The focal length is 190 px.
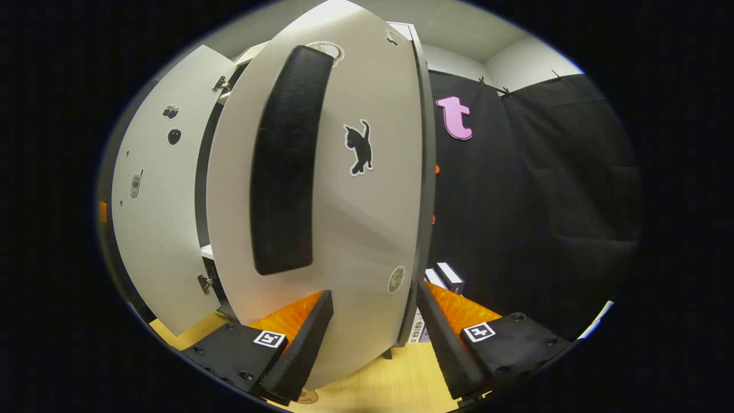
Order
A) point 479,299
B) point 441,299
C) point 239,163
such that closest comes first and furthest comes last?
1. point 239,163
2. point 441,299
3. point 479,299

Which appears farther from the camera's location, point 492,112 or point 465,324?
point 492,112

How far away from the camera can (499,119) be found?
69.2 centimetres

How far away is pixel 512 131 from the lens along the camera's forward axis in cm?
68.8

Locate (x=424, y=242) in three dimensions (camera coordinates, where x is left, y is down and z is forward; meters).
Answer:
(-0.089, 0.056, 0.277)

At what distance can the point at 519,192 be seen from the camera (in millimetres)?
701

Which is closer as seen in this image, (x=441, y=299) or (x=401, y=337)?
(x=441, y=299)

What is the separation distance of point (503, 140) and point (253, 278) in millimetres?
1102

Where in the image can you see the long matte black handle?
(283,160)

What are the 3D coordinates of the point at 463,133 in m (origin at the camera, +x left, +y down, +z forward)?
(-0.458, -0.423, 0.719)

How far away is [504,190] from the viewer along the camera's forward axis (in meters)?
0.73

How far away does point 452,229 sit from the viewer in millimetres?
764

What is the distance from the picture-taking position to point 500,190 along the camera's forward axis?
28.76 inches

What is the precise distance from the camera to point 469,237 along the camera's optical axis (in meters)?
0.76

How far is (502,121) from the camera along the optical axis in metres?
0.69

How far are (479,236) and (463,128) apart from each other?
597 millimetres

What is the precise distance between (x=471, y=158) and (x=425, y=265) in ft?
2.31

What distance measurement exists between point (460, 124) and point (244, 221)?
94.7cm
